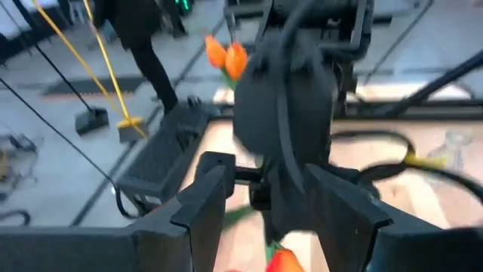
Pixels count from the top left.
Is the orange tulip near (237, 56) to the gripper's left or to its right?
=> left
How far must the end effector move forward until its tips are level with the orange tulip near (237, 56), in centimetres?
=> 25.0 centimeters
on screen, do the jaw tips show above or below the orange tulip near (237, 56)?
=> below
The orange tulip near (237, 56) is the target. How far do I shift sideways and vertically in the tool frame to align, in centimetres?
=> left 1.9 centimeters and up 4.7 centimeters
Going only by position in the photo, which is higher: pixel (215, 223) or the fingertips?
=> the fingertips
